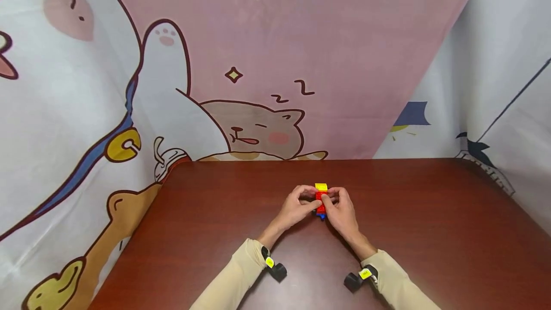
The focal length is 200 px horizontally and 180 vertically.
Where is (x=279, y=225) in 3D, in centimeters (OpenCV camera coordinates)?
(2.1, 17.7, 46.3)

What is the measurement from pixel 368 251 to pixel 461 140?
492 millimetres

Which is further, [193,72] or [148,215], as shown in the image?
[148,215]

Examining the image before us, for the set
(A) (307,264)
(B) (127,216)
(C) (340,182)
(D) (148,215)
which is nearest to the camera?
(A) (307,264)

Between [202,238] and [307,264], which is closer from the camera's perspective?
[307,264]

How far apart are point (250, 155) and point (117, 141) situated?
1.227ft

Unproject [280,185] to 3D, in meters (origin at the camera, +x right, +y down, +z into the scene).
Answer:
(0.033, 0.103, 0.644)

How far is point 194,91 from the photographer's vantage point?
1.668ft

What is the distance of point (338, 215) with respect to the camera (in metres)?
0.469

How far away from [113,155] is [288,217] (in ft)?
1.400

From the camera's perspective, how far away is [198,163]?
73.1cm

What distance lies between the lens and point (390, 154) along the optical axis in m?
0.666

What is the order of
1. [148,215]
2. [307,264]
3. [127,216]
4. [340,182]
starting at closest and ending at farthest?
[307,264]
[127,216]
[148,215]
[340,182]

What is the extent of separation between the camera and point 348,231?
1.464 feet

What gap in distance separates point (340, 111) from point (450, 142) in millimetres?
372

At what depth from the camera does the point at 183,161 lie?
0.738 m

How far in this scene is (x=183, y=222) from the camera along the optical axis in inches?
21.35

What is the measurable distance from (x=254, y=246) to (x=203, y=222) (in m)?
0.185

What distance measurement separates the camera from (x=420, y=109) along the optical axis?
51.8 centimetres

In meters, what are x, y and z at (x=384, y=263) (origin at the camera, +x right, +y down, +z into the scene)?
(0.218, 0.226, 0.386)

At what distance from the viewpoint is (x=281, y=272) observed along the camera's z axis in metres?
0.422

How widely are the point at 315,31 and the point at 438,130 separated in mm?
468

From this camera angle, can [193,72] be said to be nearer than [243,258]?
No
